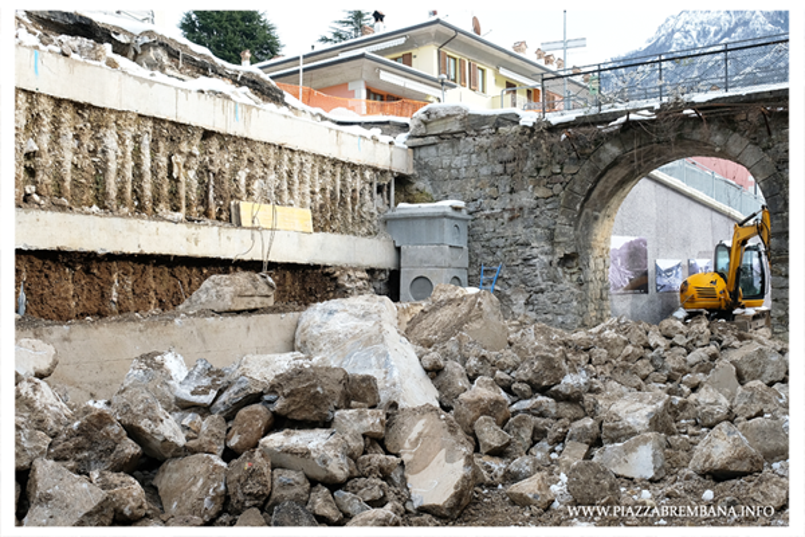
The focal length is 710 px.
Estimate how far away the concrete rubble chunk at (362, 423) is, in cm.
413.7
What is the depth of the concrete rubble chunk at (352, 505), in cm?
360.7
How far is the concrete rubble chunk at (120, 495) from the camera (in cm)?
336.3
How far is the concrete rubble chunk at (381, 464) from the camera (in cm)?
391.0
